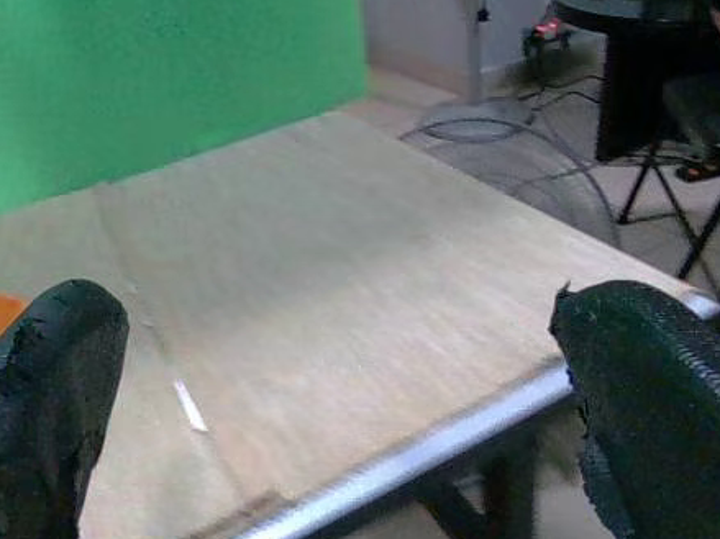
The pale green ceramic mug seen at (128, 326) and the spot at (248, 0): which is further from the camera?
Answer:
Can't see any pale green ceramic mug.
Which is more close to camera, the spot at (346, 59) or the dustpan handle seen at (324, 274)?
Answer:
Not in this picture.
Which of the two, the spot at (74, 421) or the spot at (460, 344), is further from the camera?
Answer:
spot at (460, 344)
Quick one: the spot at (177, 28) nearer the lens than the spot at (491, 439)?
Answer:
No.
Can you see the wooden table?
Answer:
Yes.
